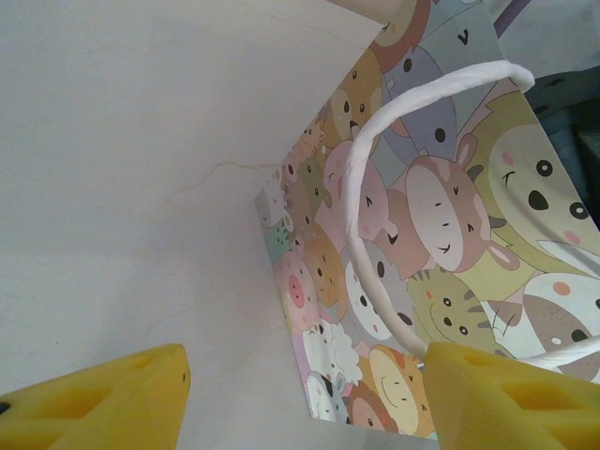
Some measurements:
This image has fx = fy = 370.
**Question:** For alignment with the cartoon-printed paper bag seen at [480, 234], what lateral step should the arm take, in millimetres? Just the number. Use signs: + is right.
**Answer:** 75

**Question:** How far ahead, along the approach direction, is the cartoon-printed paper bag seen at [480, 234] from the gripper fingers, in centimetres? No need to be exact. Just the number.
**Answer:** 7

